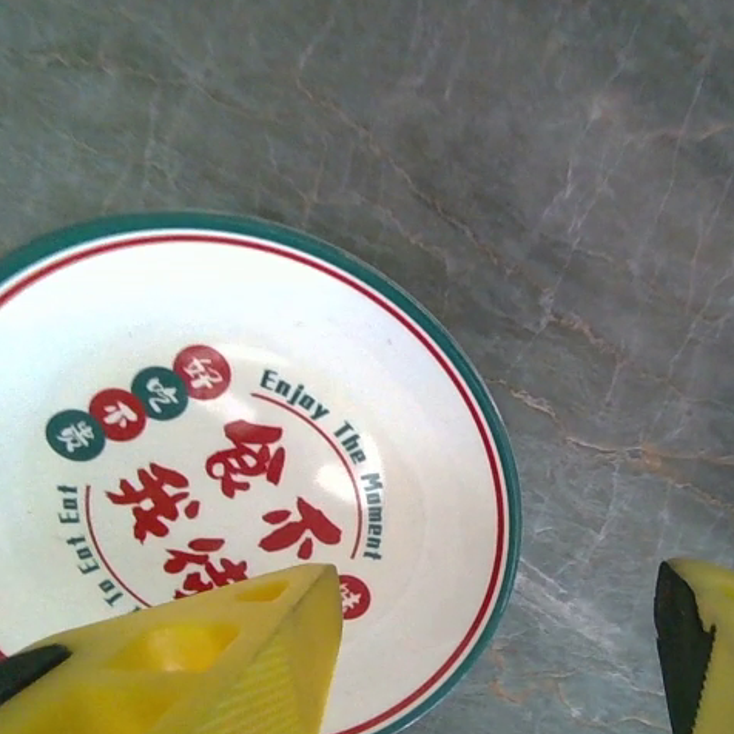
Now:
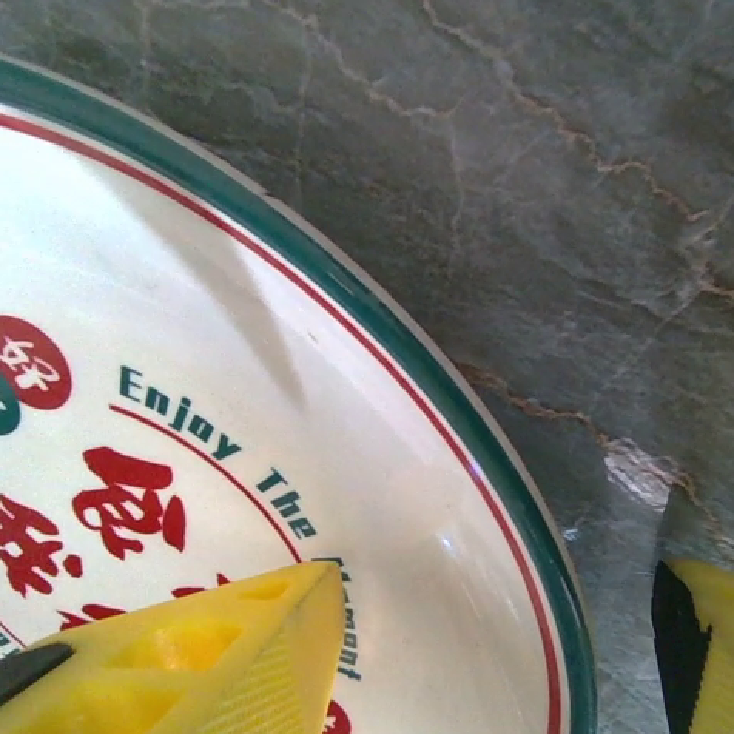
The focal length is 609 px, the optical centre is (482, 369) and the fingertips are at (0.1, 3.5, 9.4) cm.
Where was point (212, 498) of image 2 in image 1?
[304, 445]
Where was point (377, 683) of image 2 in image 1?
[392, 561]
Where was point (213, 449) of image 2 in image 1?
[312, 413]
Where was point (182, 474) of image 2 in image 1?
[288, 431]
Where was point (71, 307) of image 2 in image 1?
[244, 337]
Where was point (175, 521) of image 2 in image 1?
[276, 464]
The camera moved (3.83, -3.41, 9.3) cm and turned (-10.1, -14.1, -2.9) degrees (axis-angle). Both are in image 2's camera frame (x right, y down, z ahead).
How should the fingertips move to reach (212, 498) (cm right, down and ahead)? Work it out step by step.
In image 1: (304, 445)
Lens distortion: small
Corrected for the turn = (304, 445) rotated by (10.1, 14.1, 2.9) degrees = (459, 331)
Parallax in x = 459 - 212 = 247 px
Pixels from centre = 459 - 482 = -23 px
Depth = (focal length * move right - pixels from centre * move ahead) / parallax = (609 * 3.83 - (-23) * 9.3) / 247 = (2332.47 - (-213.9)) / 247 = 2546.37 / 247 = 10.3 cm
Right of the camera = (x - centre x) * depth / focal length = (212 - 482) * 10.3 / 609 = -4.6 cm
Down from the camera = (y - centre y) * depth / focal length = (498 - 369) * 10.3 / 609 = 2.2 cm
From the fingertips = (right, down, depth) - fingertips = (-4.6, 2.2, 10.3) - (0.1, 3.5, 9.4) = (-4.7, -1.3, 0.9) cm
If I closed now, would that point be between the fingertips? maybe
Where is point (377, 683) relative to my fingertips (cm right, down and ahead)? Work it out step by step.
In image 1: (392, 561)
Lens distortion: small
Corrected for the turn = (392, 561) rotated by (10.1, 14.1, 2.9) degrees = (537, 446)
Parallax in y = 446 - 683 = -237 px
Pixels from centre = 446 - 369 = 77 px
Depth = (focal length * move down - pixels from centre * move ahead) / parallax = (609 * (-3.41) - 77 * 9.3) / (-237) = (-2076.69 - 716.1) / (-237) = -2792.79 / (-237) = 11.8 cm
Right of the camera = (x - centre x) * depth / focal length = (377 - 482) * 11.8 / 609 = -2.0 cm
Down from the camera = (y - centre y) * depth / focal length = (683 - 369) * 11.8 / 609 = 6.1 cm
From the fingertips = (right, down, depth) - fingertips = (-2.0, 6.1, 11.8) - (0.1, 3.5, 9.4) = (-2.1, 2.6, 2.4) cm
If I closed now, would that point be between the fingertips? no
